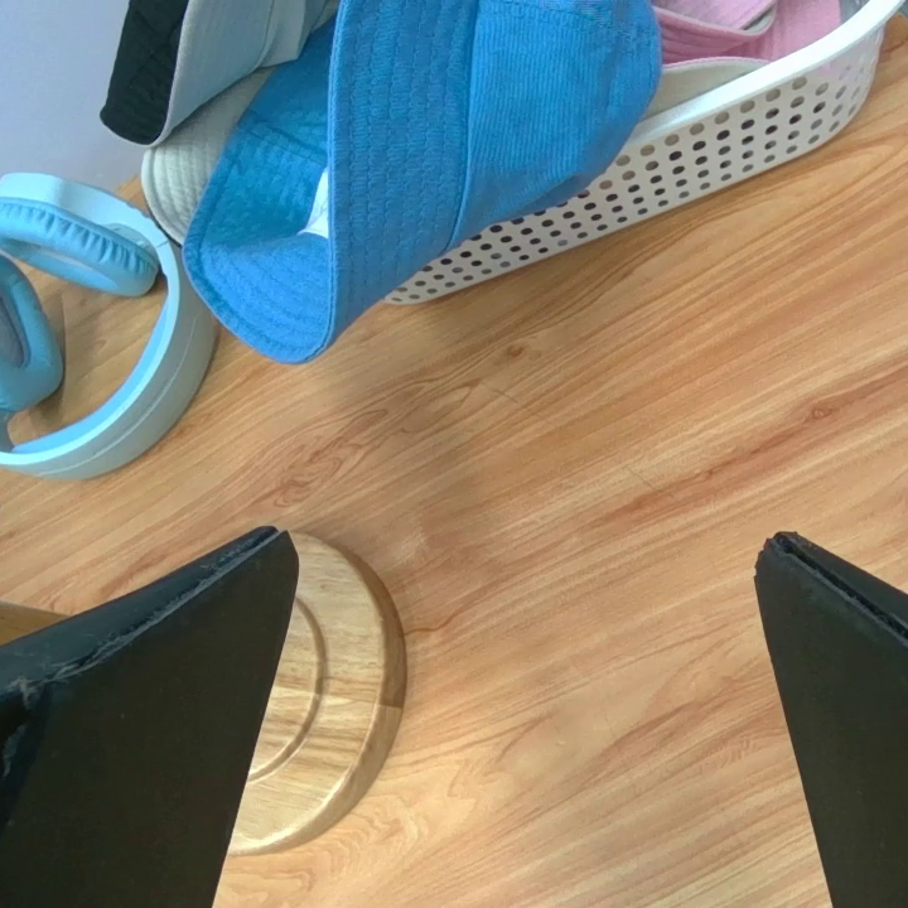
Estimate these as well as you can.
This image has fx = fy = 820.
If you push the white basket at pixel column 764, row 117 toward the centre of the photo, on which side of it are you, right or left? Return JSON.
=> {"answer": "right"}
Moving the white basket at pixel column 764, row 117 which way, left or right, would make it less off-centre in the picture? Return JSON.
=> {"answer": "left"}
